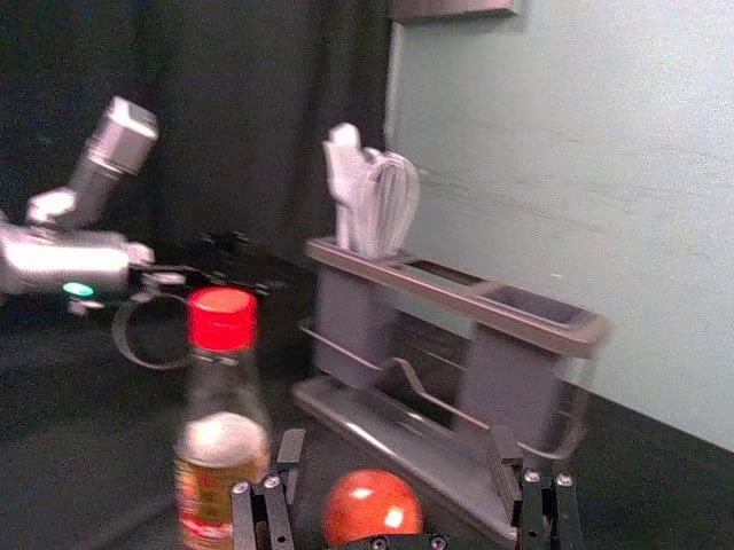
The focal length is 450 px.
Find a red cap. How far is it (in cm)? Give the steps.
Pixel: (223, 314)
Endpoints: (189, 319), (256, 319)
Span in pixels = 256 - 189 = 67 px
True span ~ 3.1 cm
Distance from the camera = focal length * true span / span in pixels = 450 * 3.1 / 67 = 20.8 cm
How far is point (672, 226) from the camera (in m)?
0.68
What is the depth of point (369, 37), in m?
0.90
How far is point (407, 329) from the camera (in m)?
0.62
